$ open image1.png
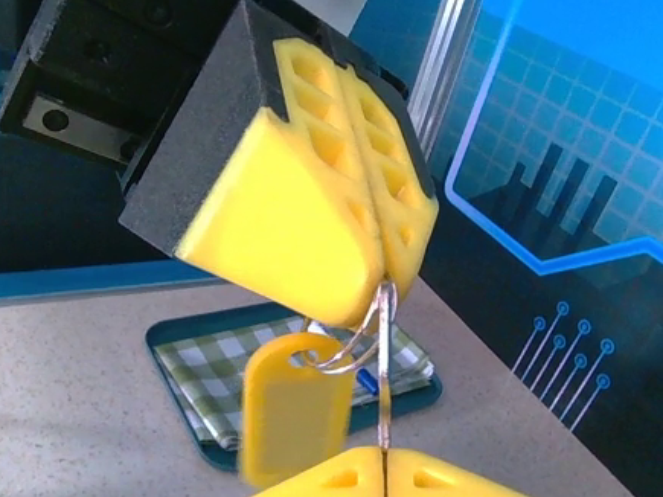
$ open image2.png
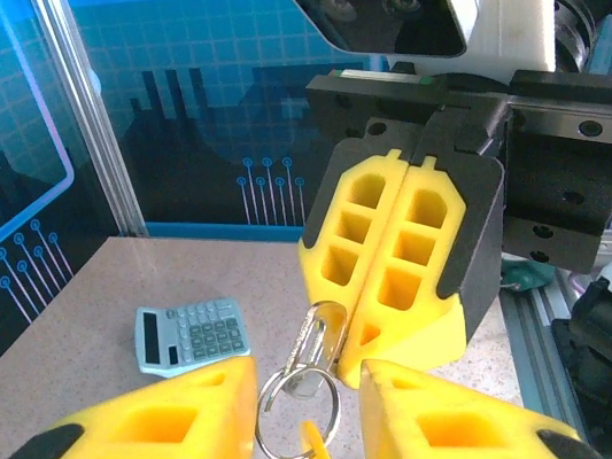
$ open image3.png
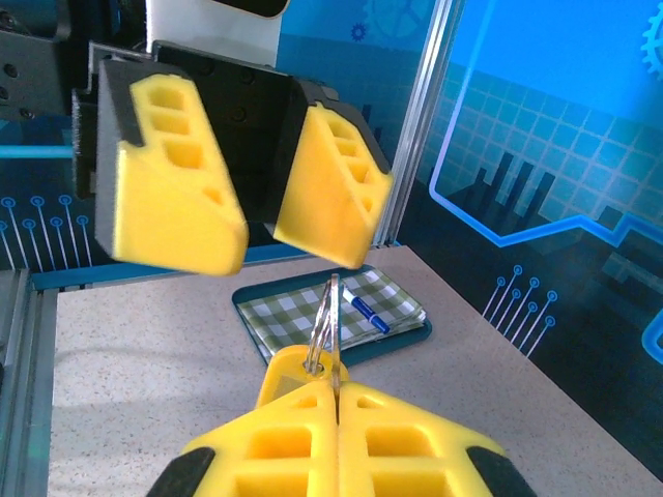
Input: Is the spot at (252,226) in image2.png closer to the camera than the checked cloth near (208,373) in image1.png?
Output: no
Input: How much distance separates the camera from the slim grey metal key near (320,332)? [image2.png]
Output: about 0.114 m
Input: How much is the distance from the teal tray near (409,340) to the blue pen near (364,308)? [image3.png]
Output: about 0.094 m
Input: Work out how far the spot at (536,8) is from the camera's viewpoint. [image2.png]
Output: about 0.115 m
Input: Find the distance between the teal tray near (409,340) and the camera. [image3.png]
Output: about 0.686 m
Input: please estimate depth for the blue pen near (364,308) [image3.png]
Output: about 0.714 m
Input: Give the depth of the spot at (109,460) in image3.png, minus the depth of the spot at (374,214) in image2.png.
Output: 0.317 m
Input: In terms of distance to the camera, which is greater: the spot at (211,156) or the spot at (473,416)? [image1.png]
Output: the spot at (473,416)
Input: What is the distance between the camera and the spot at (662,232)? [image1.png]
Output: about 0.617 m
